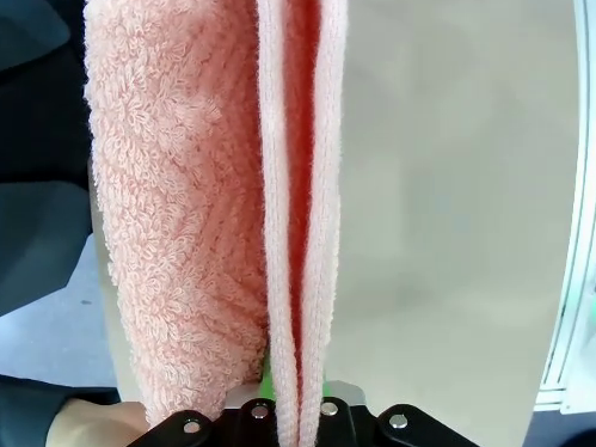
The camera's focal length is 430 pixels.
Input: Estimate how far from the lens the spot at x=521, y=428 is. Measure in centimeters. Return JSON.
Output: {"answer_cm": 51.2}
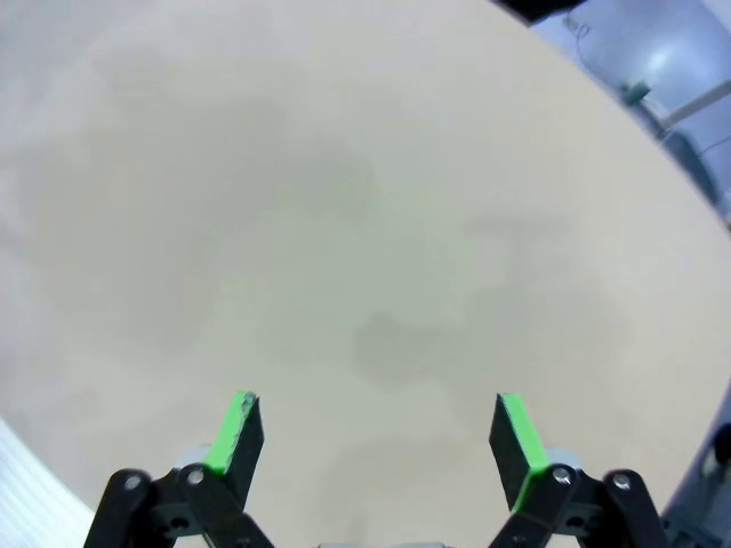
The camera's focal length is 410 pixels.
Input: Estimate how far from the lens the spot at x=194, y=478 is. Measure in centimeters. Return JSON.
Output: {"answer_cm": 8.7}
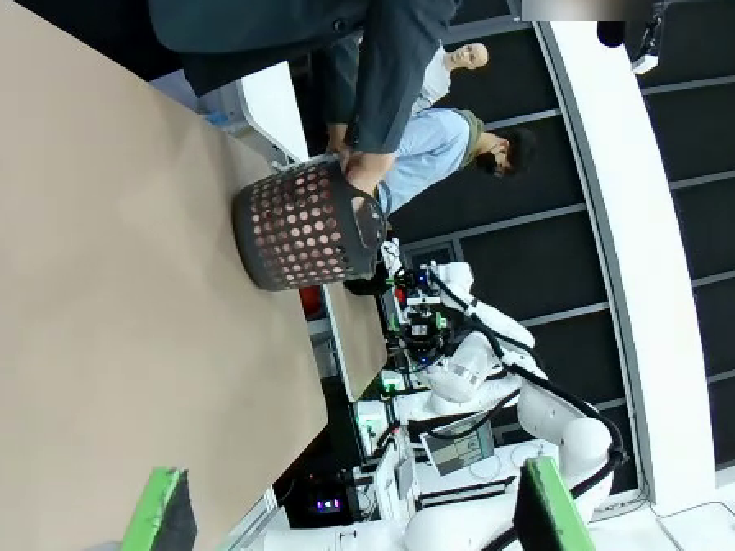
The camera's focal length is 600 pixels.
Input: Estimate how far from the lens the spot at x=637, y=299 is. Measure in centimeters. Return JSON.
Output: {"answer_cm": 449.8}
